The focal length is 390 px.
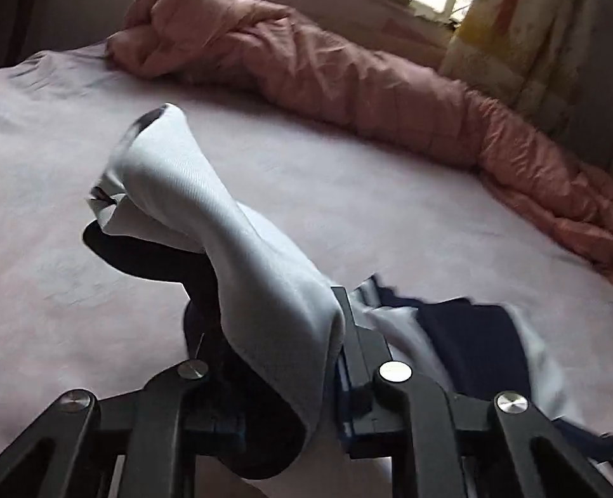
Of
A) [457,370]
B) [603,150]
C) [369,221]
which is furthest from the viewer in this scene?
[603,150]

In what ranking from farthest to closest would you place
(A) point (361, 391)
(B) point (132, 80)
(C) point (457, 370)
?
(B) point (132, 80) > (C) point (457, 370) > (A) point (361, 391)

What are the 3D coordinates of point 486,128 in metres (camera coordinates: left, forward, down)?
(-0.472, 0.901, -0.298)

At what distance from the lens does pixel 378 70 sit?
83.1cm

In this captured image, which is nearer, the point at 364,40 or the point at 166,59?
the point at 166,59

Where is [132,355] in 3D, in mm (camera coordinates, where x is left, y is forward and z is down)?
(109, 224, 71)

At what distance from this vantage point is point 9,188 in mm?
290

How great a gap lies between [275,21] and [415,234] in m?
0.61

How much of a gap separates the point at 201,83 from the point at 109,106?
0.30 metres

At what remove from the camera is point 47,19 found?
0.91m

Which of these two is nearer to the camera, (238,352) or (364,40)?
(238,352)

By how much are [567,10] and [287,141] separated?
101.8cm

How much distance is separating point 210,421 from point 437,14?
4.480ft

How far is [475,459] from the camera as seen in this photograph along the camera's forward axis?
0.07 metres

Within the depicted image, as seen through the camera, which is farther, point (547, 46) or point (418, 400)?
point (547, 46)

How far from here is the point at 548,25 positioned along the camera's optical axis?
86.9cm

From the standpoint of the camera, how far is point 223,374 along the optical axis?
0.280 ft

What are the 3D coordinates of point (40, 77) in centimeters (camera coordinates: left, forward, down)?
(47.0, 51.9, -28.8)

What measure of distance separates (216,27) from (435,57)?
2.410 feet

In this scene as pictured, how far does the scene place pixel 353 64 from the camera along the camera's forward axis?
0.81 metres

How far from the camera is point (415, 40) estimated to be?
1.05 metres

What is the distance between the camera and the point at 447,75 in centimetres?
105.0

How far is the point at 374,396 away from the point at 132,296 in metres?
0.23
